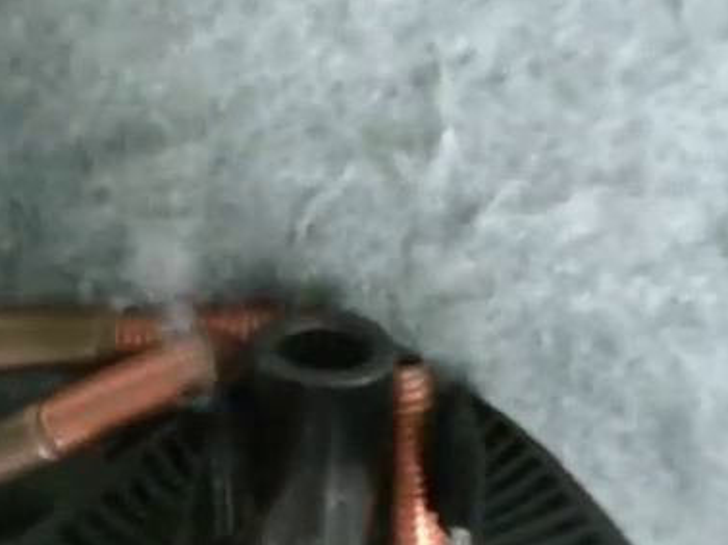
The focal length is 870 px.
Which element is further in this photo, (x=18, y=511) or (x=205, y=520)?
(x=18, y=511)

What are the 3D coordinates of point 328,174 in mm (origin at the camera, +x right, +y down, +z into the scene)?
(-5, -13, 115)

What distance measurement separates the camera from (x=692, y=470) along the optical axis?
0.117 metres

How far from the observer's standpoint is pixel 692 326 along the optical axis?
0.113 meters

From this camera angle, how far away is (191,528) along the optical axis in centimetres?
9.8

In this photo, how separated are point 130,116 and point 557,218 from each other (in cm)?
5.9

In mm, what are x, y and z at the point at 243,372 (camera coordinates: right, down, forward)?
(-15, 13, 110)

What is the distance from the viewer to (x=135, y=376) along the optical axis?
0.115 metres

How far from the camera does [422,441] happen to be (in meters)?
0.114

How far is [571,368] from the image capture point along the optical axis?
11.6cm

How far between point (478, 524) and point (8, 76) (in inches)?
3.36

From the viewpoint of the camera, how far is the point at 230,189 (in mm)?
117

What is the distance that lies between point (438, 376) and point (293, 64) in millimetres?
46

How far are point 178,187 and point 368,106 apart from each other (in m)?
0.029

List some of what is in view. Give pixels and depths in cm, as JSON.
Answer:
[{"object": "threaded bolt", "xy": [416, 536], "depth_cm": 11.2}, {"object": "black sleeve", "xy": [318, 470], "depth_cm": 10.0}]

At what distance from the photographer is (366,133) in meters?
0.113
